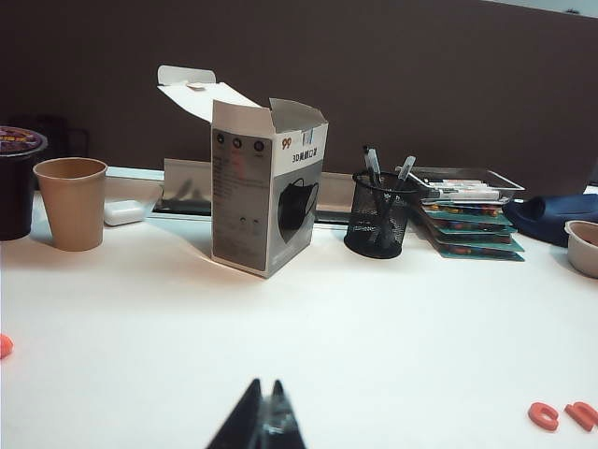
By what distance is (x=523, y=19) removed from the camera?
2.249 feet

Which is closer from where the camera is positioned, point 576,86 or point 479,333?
point 479,333

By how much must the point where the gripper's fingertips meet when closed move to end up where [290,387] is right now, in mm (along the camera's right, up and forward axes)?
(-5, -94, 252)

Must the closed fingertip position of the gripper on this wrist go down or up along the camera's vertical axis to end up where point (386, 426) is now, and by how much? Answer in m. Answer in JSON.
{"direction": "down", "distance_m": 0.114}

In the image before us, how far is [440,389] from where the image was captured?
0.36m

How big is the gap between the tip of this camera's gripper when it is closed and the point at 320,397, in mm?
267

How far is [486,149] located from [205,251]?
21.34 inches

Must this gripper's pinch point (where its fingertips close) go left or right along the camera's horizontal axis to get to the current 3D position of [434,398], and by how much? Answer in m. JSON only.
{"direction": "right", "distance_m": 0.116}

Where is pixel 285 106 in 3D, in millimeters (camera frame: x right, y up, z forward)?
(-27, 150, 532)

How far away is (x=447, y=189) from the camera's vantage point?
2.179 feet

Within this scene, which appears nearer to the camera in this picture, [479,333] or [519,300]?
[479,333]

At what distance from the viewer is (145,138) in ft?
2.34

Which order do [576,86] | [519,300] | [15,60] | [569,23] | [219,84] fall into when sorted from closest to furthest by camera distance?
[519,300], [219,84], [15,60], [569,23], [576,86]

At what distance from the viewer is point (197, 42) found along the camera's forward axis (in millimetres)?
658

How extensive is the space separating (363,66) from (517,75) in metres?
0.27

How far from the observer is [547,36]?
2.298ft

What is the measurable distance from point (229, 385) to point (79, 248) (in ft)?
0.92

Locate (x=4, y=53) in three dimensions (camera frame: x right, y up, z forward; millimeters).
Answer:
(-457, 259, 637)

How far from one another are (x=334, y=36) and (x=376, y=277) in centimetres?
39.2

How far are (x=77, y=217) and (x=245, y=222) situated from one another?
0.624ft

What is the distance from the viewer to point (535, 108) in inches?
29.58

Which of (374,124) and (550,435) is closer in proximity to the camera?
(550,435)

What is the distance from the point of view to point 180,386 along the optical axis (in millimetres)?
336

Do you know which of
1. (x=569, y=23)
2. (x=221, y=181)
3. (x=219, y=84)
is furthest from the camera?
(x=569, y=23)

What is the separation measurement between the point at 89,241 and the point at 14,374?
206mm

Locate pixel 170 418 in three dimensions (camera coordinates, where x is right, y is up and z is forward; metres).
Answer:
(-0.099, -0.139, 0.308)

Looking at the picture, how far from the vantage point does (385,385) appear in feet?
1.19
